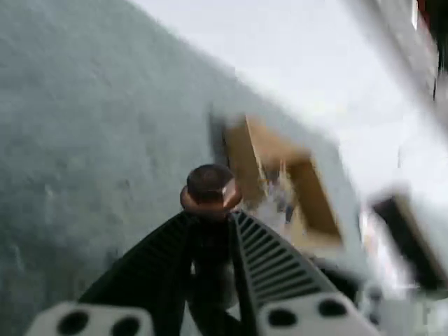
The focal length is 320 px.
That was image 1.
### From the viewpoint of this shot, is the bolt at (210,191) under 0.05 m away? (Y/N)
N.

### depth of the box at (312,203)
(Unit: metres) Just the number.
0.46

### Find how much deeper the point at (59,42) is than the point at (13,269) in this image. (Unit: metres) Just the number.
0.11

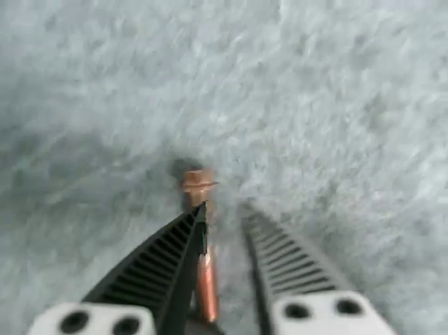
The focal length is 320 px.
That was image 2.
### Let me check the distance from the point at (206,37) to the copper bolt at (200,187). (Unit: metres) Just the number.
0.08

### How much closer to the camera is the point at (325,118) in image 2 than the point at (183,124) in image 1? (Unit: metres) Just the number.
0.17

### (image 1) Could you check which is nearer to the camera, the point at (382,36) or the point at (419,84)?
point at (382,36)

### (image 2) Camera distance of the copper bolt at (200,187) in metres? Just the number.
0.15

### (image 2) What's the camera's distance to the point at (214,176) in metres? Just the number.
0.16

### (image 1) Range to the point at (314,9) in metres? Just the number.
0.51

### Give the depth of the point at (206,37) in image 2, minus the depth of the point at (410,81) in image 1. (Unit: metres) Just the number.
-0.54

